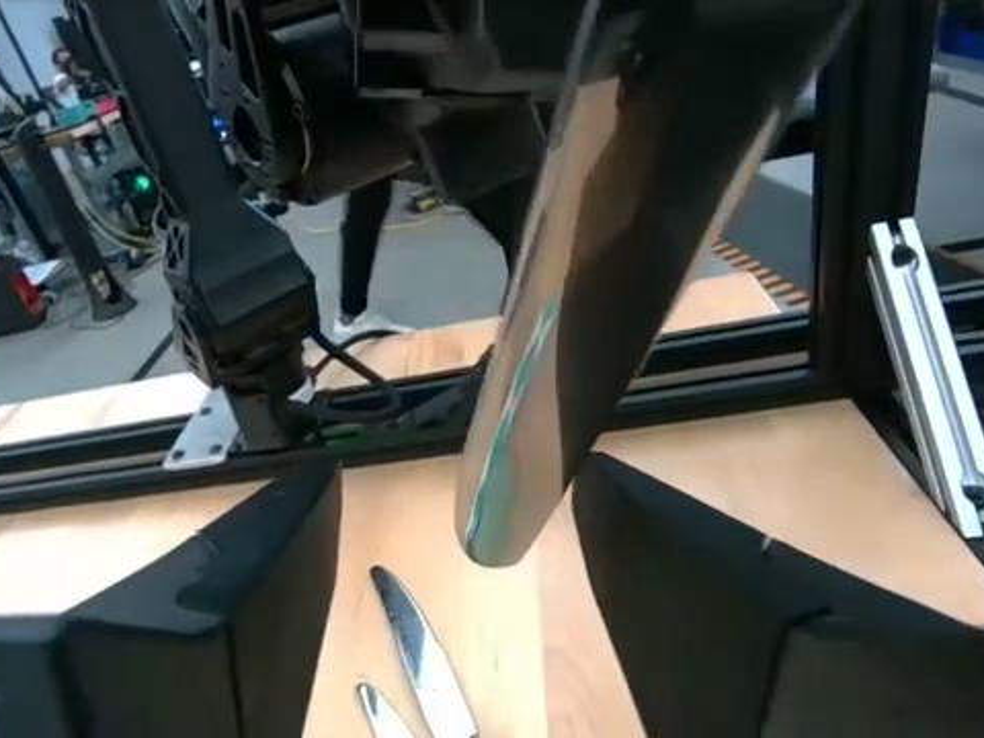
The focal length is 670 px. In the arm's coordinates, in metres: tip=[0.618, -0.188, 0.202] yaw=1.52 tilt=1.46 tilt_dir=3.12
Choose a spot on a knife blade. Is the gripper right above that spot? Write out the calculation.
Knife blade: pixel (425, 659)
Going straight down, the gripper lands: below the image
Error right in the image ≈ -0.052 m
Error up in the image ≈ 0.133 m
Image right, in the arm's axes = (cos(yaw), sin(yaw)) = (cos(1.52), sin(1.52)) = (0.051, 0.999)
Image up, in the arm's axes = (-sin(yaw), cos(yaw)) = (-0.999, 0.051)
Move = error right * image right + error up * image up = -0.052 * (0.051, 0.999) + 0.133 * (-0.999, 0.051) = (-0.136, -0.045) m
Target = tip + move = (0.618, -0.188) + (-0.136, -0.045) = (0.482, -0.233) m
Distance to move = sqrt((-0.136)^2 + (-0.045)^2) = 0.143 m
Lined up (within 0.02 m)? 0.143 >= 0.02, so no
